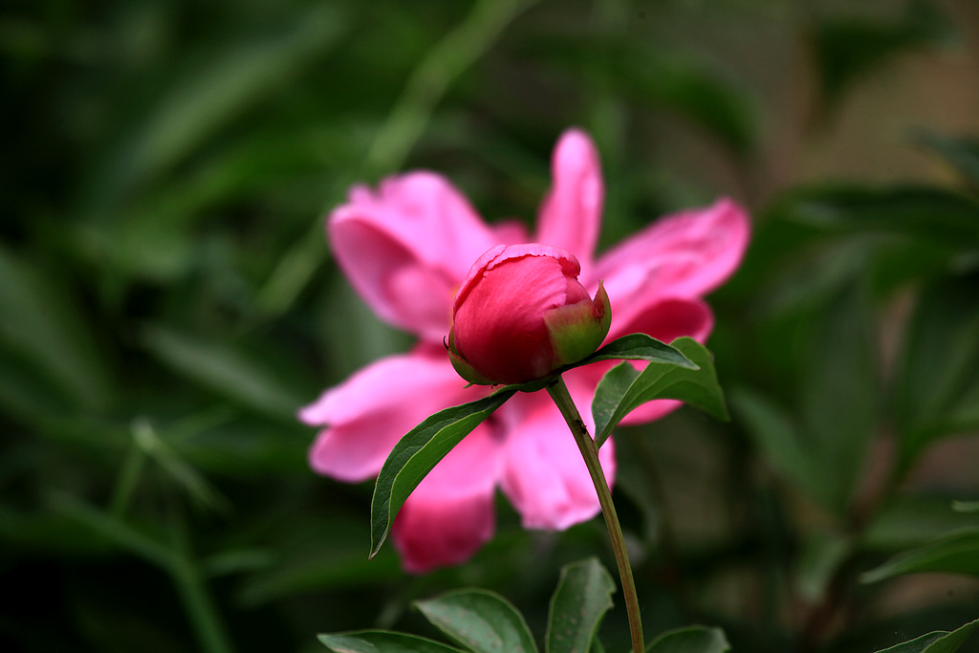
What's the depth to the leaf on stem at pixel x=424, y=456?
Roughly 211mm.
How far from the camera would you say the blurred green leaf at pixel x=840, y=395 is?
Roughly 354mm.
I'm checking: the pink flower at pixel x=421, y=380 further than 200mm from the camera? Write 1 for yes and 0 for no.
1
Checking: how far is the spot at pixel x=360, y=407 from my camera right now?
Roughly 282mm.
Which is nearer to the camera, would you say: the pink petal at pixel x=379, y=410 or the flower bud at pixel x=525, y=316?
The flower bud.
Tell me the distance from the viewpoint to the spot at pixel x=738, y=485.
Roughly 451mm.
